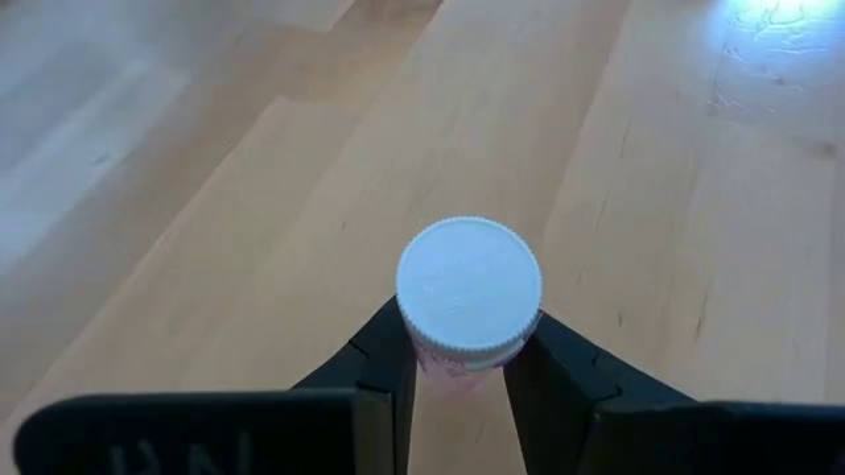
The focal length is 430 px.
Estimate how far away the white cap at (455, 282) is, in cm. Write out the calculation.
Actual size ≈ 2.7 cm
Edges: (401, 255), (536, 323)
Size in the image = √((536 − 401)² + (323 − 255)²) = 151 px
Distance = focal length × actual size ÷ size in the image = 430 × 2.7 ÷ 151 = 7.7 cm
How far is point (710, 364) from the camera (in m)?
0.133
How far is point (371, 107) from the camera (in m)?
0.199
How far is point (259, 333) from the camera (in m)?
0.150
